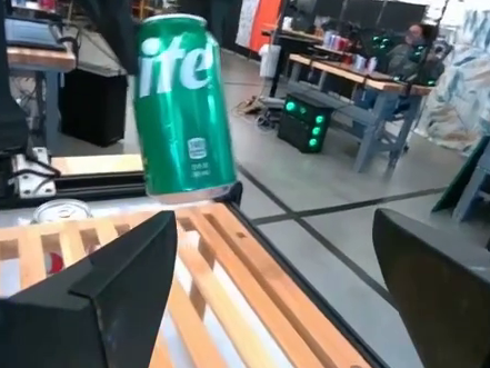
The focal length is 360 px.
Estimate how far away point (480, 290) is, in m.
0.066
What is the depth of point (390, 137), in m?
3.857
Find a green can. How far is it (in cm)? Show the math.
Pixel: (180, 106)
Edges: (168, 15), (192, 200)
Apparent size = √((192 - 168)² + (200 - 15)²) = 187 px
Real size ≈ 12.4 cm
Distance from the camera = focal length × real size / apparent size = 360 × 12.4 / 187 = 23.9 cm
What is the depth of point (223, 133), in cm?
25.0
